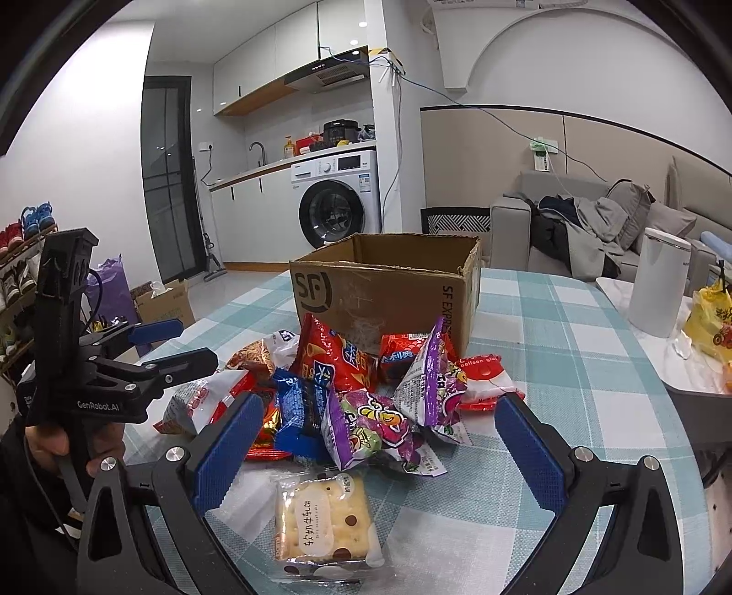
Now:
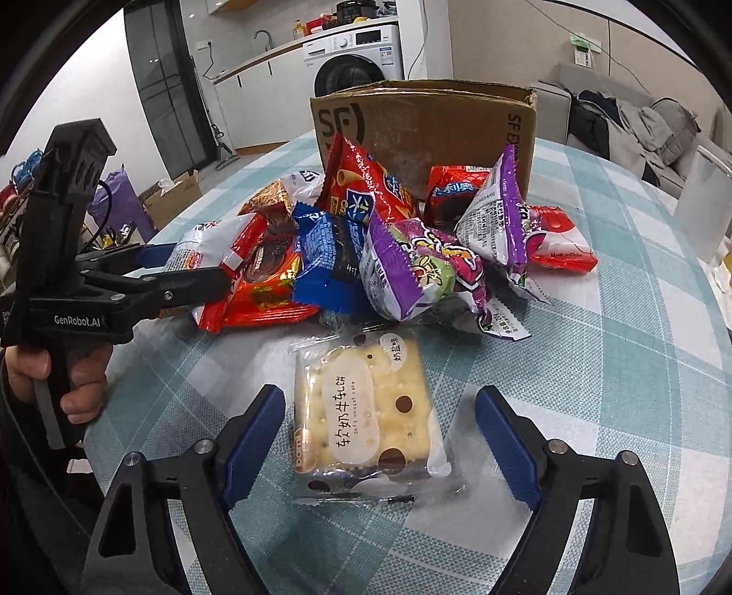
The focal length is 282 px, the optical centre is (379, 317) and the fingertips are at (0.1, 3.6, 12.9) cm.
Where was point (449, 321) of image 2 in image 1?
[387, 464]
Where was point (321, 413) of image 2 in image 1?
[294, 524]
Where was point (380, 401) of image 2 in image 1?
[335, 518]
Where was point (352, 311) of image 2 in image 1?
[316, 456]
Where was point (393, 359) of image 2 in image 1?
[345, 490]
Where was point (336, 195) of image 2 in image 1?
[306, 363]
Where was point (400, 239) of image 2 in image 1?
[349, 409]
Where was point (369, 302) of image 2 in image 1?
[328, 452]
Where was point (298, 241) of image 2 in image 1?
[278, 398]
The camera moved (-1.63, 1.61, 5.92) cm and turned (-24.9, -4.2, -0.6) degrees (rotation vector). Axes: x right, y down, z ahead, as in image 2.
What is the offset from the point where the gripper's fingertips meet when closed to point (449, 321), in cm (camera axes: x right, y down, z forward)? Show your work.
In image 1: (387, 464)
Lens distortion: significant, but it mostly cancels in the depth
Corrected for the turn = (387, 464) rotated by (24.9, 4.2, 0.6) degrees = (405, 330)
Shift in x = 405 − 449 = -44 px
Pixels from centre = 405 − 379 = 26 px
Depth = (focal length × move right − pixels from centre × move ahead) ÷ shift = (282 × (-1.63) − 26 × 5.92) ÷ (-44) = (-459.66 − 153.92) ÷ (-44) = -613.58 ÷ (-44) = 13.9 cm
Right of the camera = (x − centre x) × depth ÷ focal length = (449 − 379) × 13.9 ÷ 282 = 3.5 cm
Down from the camera = (y − centre y) × depth ÷ focal length = (321 − 317) × 13.9 ÷ 282 = 0.2 cm
From the fingertips = (right, down, depth) − fingertips = (3.5, 0.2, 13.9) − (0.1, 3.6, 12.9) = (3.4, -3.4, 1.0) cm
Between the fingers? no
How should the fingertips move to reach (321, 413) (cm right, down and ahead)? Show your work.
In image 1: (294, 524)
Lens distortion: too large to triangulate
Depth ≈ 11.1 cm
Right of the camera ≈ -2.4 cm
Down from the camera ≈ 4.0 cm
From the fingertips = (right, down, depth) − fingertips = (-2.4, 4.0, 11.1) − (0.1, 3.6, 12.9) = (-2.5, 0.4, -1.8) cm
Between the fingers? maybe
